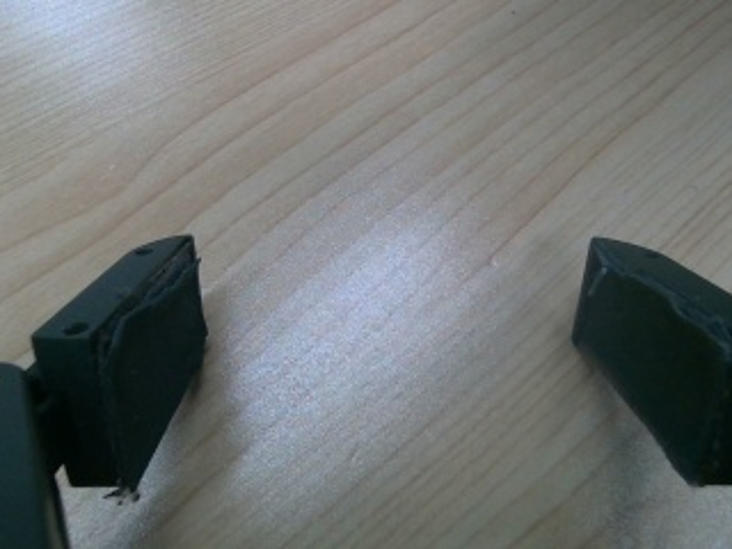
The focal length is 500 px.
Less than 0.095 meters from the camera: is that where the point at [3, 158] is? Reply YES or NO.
NO.
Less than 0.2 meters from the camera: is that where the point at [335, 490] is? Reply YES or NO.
YES.
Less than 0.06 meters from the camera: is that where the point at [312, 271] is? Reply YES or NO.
NO.
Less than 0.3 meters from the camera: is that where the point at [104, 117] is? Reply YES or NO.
YES.
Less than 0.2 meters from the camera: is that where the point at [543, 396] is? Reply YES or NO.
YES.
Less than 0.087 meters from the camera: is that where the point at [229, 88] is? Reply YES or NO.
NO.
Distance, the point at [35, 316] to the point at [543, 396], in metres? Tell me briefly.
That's roughly 0.108 meters.
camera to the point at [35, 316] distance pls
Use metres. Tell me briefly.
It's about 0.105 meters away.
